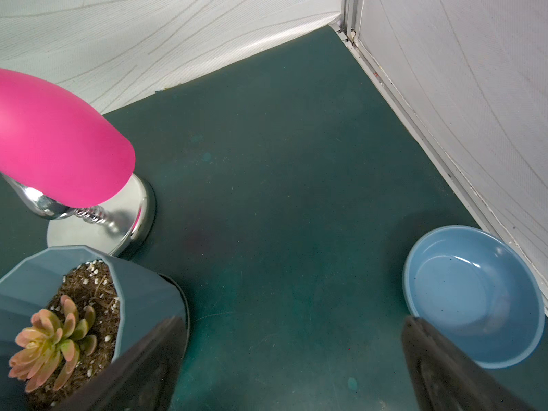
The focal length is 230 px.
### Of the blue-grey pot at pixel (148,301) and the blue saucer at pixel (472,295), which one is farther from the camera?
The blue saucer

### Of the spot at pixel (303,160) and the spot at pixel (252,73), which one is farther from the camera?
The spot at pixel (252,73)

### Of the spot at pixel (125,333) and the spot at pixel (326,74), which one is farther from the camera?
The spot at pixel (326,74)

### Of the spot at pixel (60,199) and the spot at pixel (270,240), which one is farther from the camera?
The spot at pixel (270,240)

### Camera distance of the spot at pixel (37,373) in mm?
190 mm

